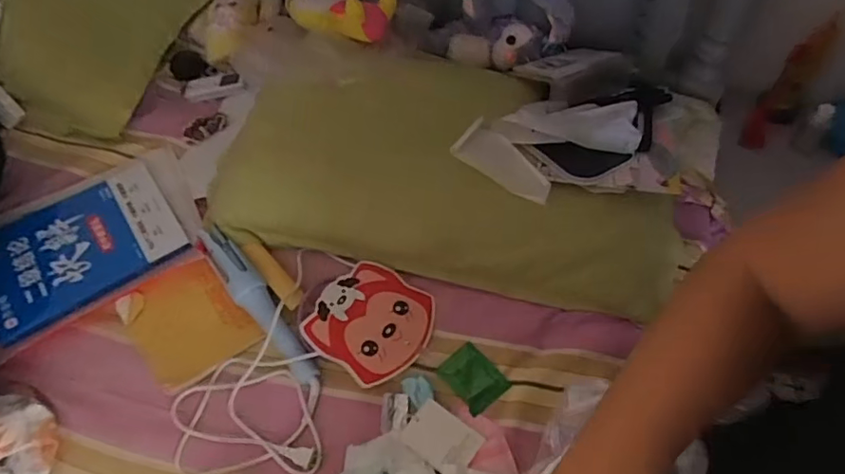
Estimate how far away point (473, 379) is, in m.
0.73
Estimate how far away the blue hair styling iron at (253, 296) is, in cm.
78.1
